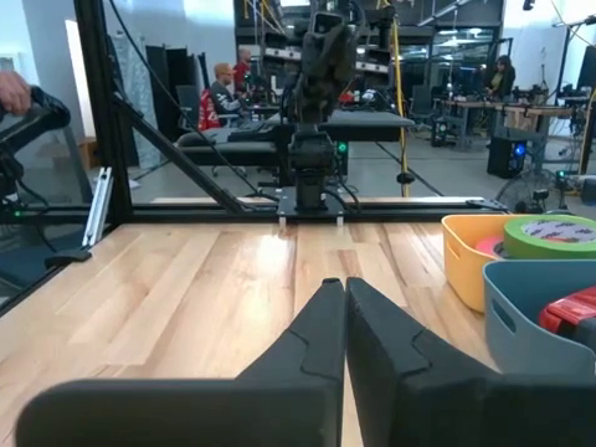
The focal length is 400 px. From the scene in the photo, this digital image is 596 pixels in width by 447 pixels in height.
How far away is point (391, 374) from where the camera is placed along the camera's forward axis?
6.5 centimetres

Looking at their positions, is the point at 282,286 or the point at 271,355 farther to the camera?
the point at 282,286

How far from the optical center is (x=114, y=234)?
72.1 cm

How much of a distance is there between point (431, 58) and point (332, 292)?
5.974 meters

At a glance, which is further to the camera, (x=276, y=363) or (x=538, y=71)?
(x=538, y=71)

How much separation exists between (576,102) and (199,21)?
177.99 inches

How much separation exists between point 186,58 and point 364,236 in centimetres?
525.3

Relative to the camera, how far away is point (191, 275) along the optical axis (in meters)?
0.563

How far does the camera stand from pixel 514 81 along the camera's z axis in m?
5.144

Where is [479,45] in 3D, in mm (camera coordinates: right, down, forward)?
(2368, -2319, 5166)

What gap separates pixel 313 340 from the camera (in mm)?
69

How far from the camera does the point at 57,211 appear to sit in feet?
2.595

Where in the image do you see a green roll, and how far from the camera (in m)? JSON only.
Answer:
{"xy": [561, 234], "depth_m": 0.470}

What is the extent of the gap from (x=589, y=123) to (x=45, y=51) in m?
5.897

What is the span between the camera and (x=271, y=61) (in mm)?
538

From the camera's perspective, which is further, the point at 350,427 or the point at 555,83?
the point at 555,83

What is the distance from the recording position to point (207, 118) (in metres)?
4.795

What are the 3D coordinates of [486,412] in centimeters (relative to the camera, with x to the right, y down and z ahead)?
(1.8, 1.8, 3.8)
